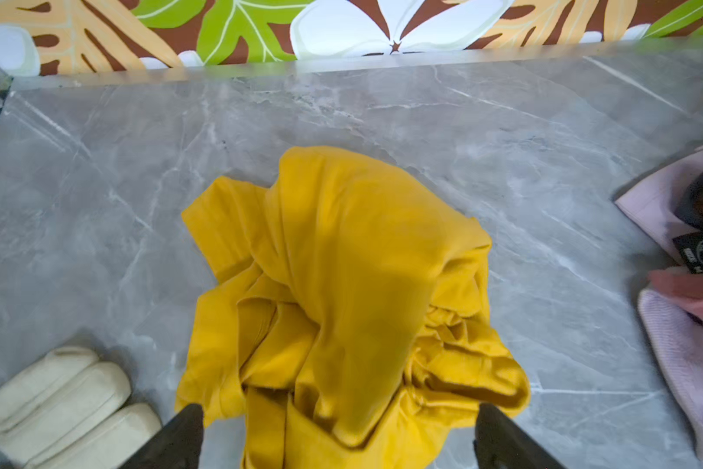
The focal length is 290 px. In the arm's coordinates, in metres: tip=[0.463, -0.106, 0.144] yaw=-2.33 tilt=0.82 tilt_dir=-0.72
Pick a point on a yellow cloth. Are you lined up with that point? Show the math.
Yellow cloth: pixel (344, 343)
Going straight down, the gripper lands at: (340, 408)
Offset right in the image ~ 0.003 m
Offset up in the image ~ 0.028 m
Image right, in the arm's axes = (cos(yaw), sin(yaw)) = (cos(-2.33), sin(-2.33)) = (-0.688, -0.725)
Image up, in the arm's axes = (-sin(yaw), cos(yaw)) = (0.725, -0.688)
Move = offset right * image right + offset up * image up = 0.003 * (-0.688, -0.725) + 0.028 * (0.725, -0.688) = (0.018, -0.021) m
Goal = tip + move = (0.463, -0.106) + (0.018, -0.021) = (0.481, -0.127) m
Distance to move = sqrt(0.018**2 + (-0.021)**2) = 0.028 m
Lined up (within 0.02 m)? 0.028 >= 0.02, so no
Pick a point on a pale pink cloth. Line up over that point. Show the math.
Pale pink cloth: pixel (647, 203)
Going straight down, the gripper lands at: (340, 408)
Offset right in the image ~ 0.260 m
Offset up in the image ~ 0.138 m
Image right, in the arm's axes = (cos(yaw), sin(yaw)) = (cos(-2.33), sin(-2.33)) = (-0.688, -0.725)
Image up, in the arm's axes = (-sin(yaw), cos(yaw)) = (0.725, -0.688)
Move = offset right * image right + offset up * image up = 0.260 * (-0.688, -0.725) + 0.138 * (0.725, -0.688) = (-0.079, -0.283) m
Goal = tip + move = (0.463, -0.106) + (-0.079, -0.283) = (0.384, -0.389) m
Distance to move = sqrt((-0.079)**2 + (-0.283)**2) = 0.294 m
Already lined up (within 0.02 m)? 0.294 >= 0.02, so no
